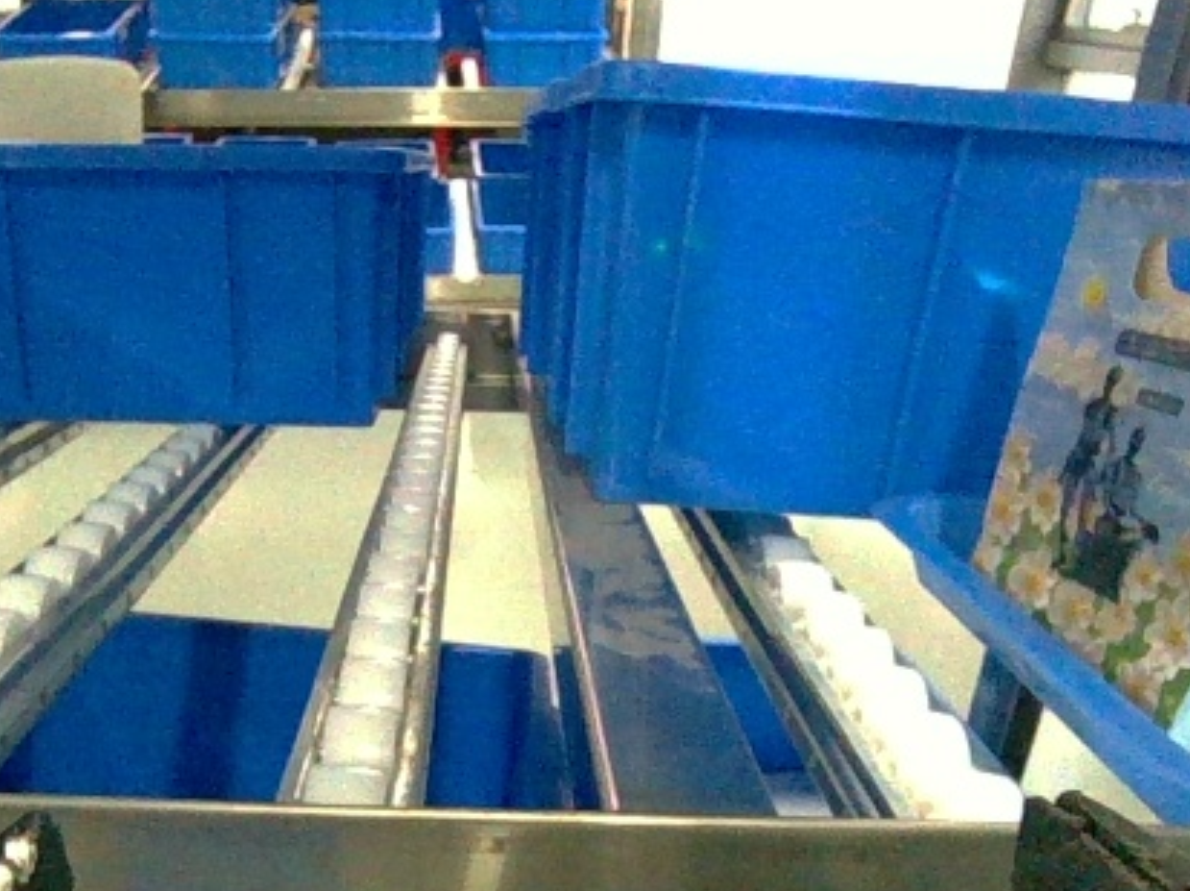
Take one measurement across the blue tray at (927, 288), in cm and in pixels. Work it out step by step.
Actual size ≈ 15.6 cm
Opposite edges: (911, 491), (944, 89)
Size in the image = √((944 - 911)² + (491 - 89)²) = 403 px
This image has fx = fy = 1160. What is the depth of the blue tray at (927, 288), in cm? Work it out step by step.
Distance from the camera = focal length × actual size / size in the image = 1160 × 15.6 / 403 = 44.9 cm
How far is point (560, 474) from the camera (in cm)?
53.2
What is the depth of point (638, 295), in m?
0.455
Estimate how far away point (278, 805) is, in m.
0.256
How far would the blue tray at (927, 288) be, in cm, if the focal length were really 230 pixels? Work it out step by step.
Distance from the camera = focal length × actual size / size in the image = 230 × 15.6 / 403 = 8.9 cm
